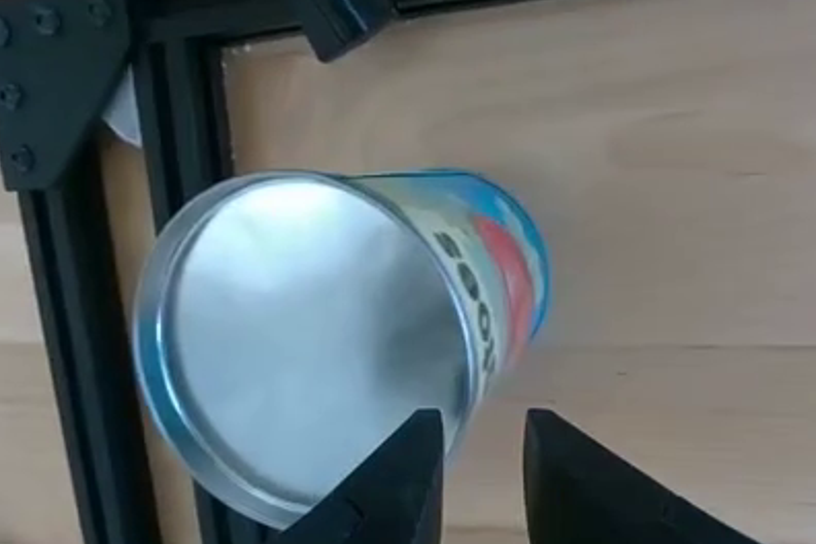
Sweeping your eyes across the image from right to left, which do you reach first, the silver-topped can at [341, 306] or the black frame rail at [153, 23]?
The silver-topped can.
In the horizontal range covered by the silver-topped can at [341, 306] and the black frame rail at [153, 23], is the black frame rail at [153, 23] at the right or left end?
Left.
Suppose a cable pulls the black frame rail at [153, 23] and the silver-topped can at [341, 306] toward the lens at the same speed. Does the silver-topped can at [341, 306] arrive first?
Yes.
If a function returns true when its first argument is nearer the camera, does `check(the black frame rail at [153, 23], the silver-topped can at [341, 306])` return true?
No.
